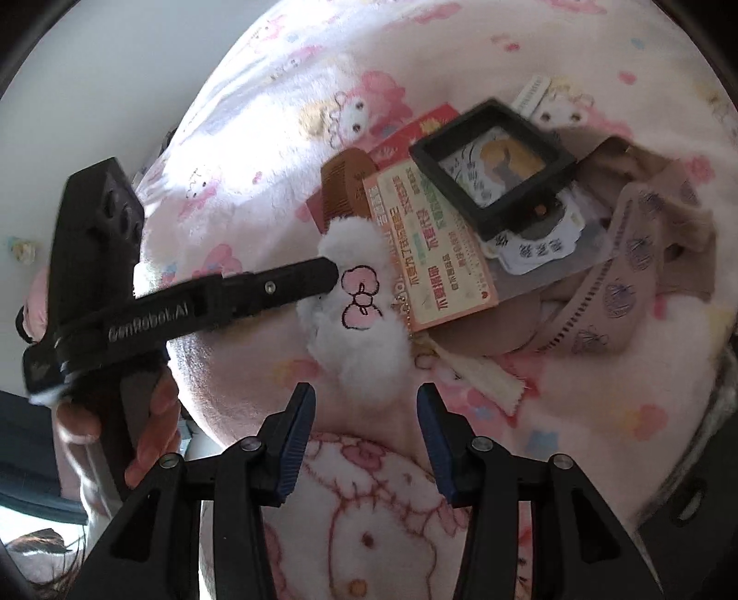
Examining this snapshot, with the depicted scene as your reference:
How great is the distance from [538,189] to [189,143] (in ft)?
1.45

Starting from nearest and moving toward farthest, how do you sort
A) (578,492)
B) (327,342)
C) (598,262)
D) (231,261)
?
(578,492) → (598,262) → (327,342) → (231,261)

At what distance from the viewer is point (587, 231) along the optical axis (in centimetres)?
10.0

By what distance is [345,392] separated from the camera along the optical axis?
0.15 m

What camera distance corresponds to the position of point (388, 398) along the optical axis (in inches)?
5.56

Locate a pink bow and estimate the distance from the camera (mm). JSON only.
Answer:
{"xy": [362, 295], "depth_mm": 143}

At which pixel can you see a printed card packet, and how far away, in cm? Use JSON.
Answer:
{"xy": [429, 249], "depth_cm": 14.1}

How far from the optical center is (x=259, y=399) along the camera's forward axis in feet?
0.50

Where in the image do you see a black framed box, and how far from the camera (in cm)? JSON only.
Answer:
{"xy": [494, 161], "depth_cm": 12.9}

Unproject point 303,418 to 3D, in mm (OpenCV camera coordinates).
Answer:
(-23, 38, 99)

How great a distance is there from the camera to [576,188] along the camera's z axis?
0.10 m

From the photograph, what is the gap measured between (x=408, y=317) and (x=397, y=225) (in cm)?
5.2

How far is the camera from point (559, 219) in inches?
4.24

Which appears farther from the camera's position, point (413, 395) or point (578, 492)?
point (413, 395)

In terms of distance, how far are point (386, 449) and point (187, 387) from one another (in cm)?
14.9

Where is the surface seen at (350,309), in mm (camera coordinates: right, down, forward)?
(-7, -3, 142)

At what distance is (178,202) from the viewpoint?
290 mm

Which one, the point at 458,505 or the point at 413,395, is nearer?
the point at 458,505

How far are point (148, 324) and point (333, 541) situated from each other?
3.89 inches

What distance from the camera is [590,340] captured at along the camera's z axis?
0.09m

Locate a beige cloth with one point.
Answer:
(646, 258)
